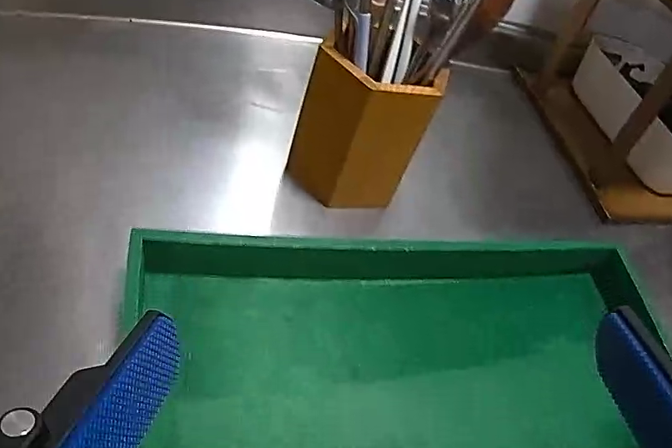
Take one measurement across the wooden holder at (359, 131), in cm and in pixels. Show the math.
Physical size ≈ 7.7 cm
Edges: (300, 114), (416, 146)
Size in pixels = √((416 − 300)² + (146 − 114)²) = 120 px
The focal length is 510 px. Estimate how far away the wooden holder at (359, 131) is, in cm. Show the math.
Distance = focal length × physical size / size in pixels = 510 × 7.7 / 120 = 32.7 cm
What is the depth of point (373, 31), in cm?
31.8
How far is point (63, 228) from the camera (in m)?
0.257
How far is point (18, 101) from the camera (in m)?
0.307
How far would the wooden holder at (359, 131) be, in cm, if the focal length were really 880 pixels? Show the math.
Distance = focal length × physical size / size in pixels = 880 × 7.7 / 120 = 56.5 cm
